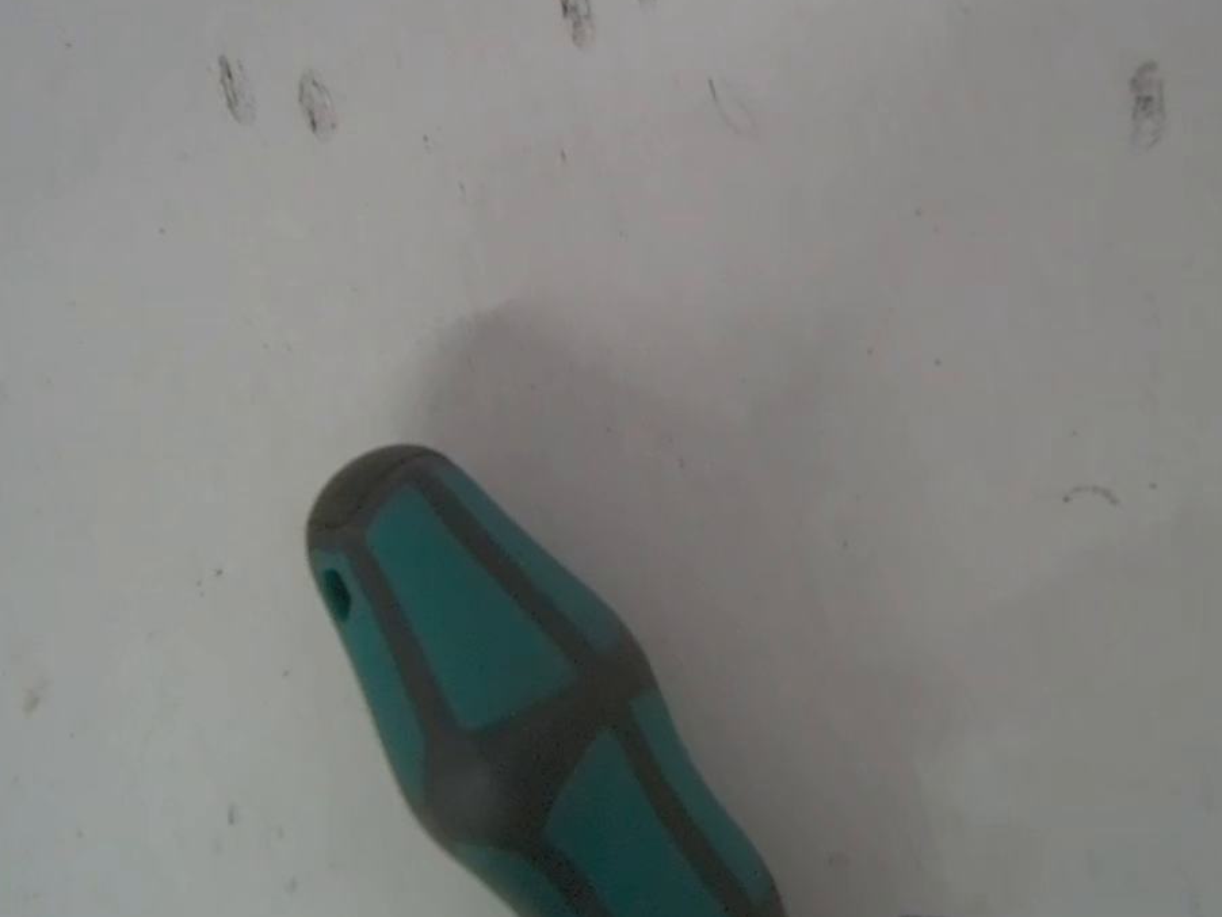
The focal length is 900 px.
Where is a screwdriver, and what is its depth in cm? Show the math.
Location: (524, 723)
Endpoints: (510, 903), (709, 788)
Size in pixels = sqrt((709 - 510)^2 + (903 - 788)^2) = 230 px
Real size: about 2.4 cm
Distance from the camera = focal length * real size / size in pixels = 900 * 2.4 / 230 = 9.4 cm
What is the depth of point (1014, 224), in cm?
11.9
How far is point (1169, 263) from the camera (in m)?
0.116
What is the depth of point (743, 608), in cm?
11.9
